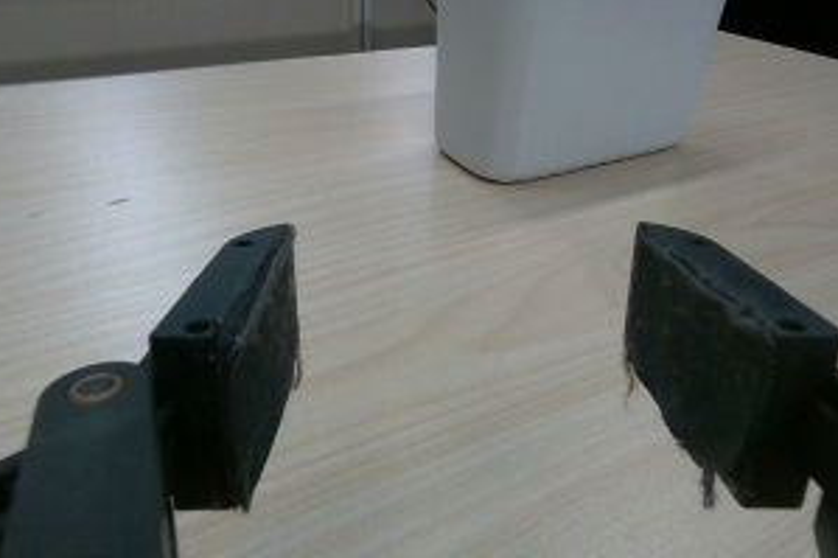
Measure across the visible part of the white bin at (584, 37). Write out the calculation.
Actual span ≈ 14.1 cm
Edge pixels: (439, 48), (705, 56)
Span in the image = √((705 - 439)² + (56 - 48)²) = 266 px
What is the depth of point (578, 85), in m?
0.285
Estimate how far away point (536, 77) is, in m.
0.273
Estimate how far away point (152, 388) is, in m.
0.067
